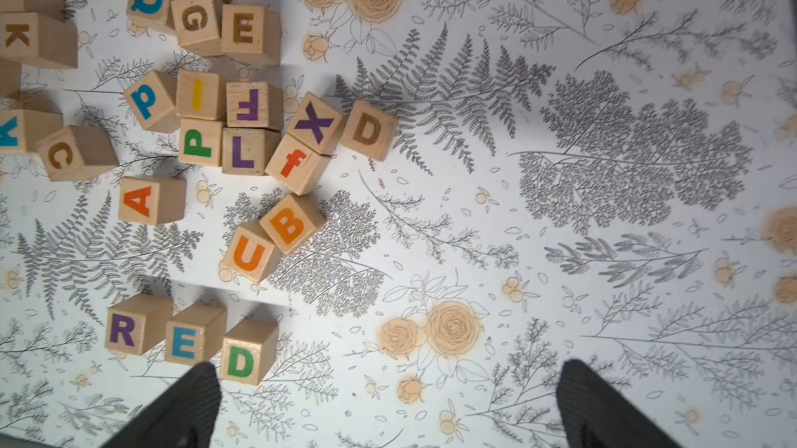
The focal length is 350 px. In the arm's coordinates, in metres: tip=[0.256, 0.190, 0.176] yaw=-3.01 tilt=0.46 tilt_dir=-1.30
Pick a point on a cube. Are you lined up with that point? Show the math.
Cube: at (153, 198)
Where the gripper would land: (401, 254)
Gap right in the image ≈ -0.172 m
Gap up in the image ≈ 0.039 m
Image right, in the arm's axes = (cos(yaw), sin(yaw)) = (cos(-3.01), sin(-3.01)) = (-0.991, -0.131)
Image up, in the arm's axes = (-sin(yaw), cos(yaw)) = (0.131, -0.991)
Move = gap right × image right + gap up × image up = -0.172 × (-0.991, -0.131) + 0.039 × (0.131, -0.991) = (0.176, -0.016) m
New position = tip + move = (0.256, 0.190) + (0.176, -0.016) = (0.432, 0.174) m
Length of the move = √(0.176² + (-0.016)²) = 0.177 m
Lined up (within 0.02 m)? 0.177 ≥ 0.02, so no
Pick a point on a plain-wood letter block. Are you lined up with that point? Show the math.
Plain-wood letter block: at (139, 316)
Where the gripper would land: (401, 254)
Gap right in the image ≈ -0.186 m
Gap up in the image ≈ -0.040 m
Image right, in the arm's axes = (cos(yaw), sin(yaw)) = (cos(-3.01), sin(-3.01)) = (-0.991, -0.131)
Image up, in the arm's axes = (-sin(yaw), cos(yaw)) = (0.131, -0.991)
Move = gap right × image right + gap up × image up = -0.186 × (-0.991, -0.131) + (-0.040) × (0.131, -0.991) = (0.179, 0.064) m
New position = tip + move = (0.256, 0.190) + (0.179, 0.064) = (0.435, 0.254) m
Length of the move = √(0.179² + 0.064²) = 0.190 m
Lined up (within 0.02 m)? 0.190 ≥ 0.02, so no
